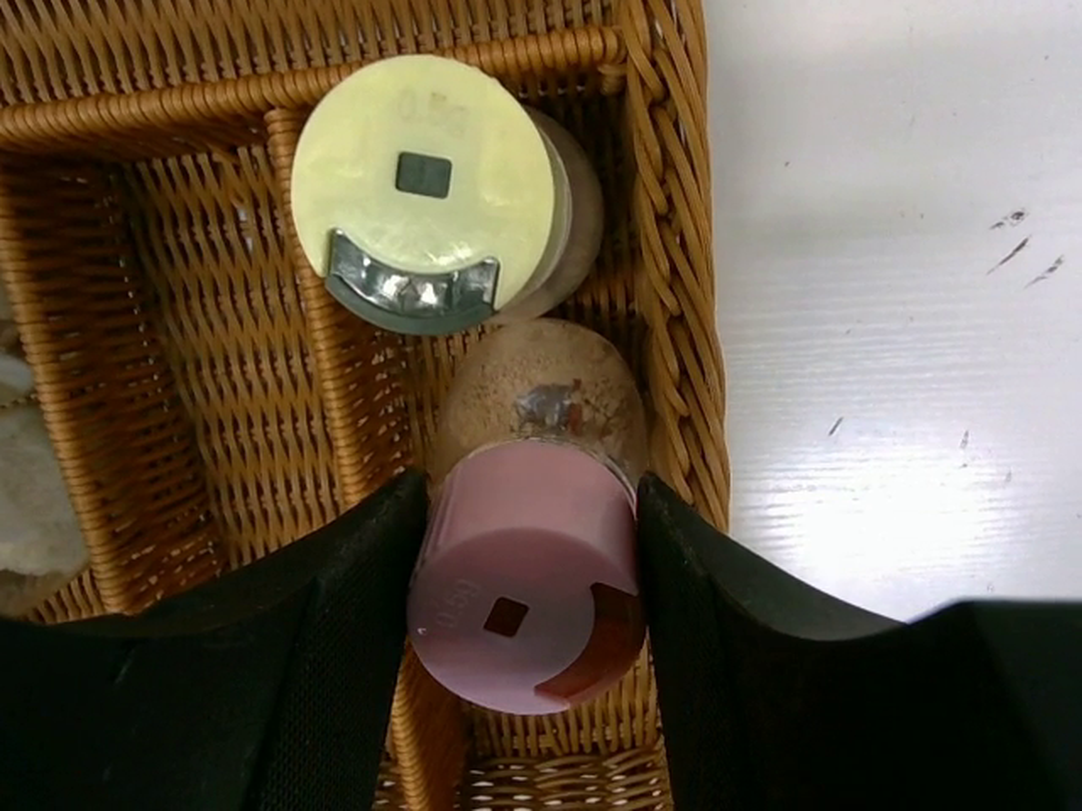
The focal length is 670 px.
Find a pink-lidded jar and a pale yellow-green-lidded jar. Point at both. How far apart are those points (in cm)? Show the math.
Pink-lidded jar: at (524, 592), depth ≈ 11.9 cm
Pale yellow-green-lidded jar: at (423, 186), depth ≈ 11.3 cm
Offset across the image ≈ 7.3 cm
Depth offset = 11.9 − 11.3 = 0.6 cm
Distance = √(offset across the image² + depth offset²) = √(7.3² + 0.6²) = 7.3 cm
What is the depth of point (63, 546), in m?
0.236
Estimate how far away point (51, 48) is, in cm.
21.0
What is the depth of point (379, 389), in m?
0.212
